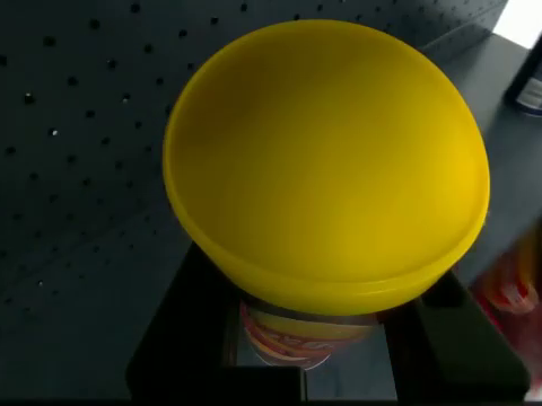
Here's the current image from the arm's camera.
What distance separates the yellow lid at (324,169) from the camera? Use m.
0.071 meters
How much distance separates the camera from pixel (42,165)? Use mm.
258 millimeters
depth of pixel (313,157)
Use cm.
7.3 centimeters
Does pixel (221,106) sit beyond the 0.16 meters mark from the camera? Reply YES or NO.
NO
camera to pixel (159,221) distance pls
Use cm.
36.4 centimeters
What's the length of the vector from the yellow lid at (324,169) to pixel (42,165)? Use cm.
25.3 centimeters
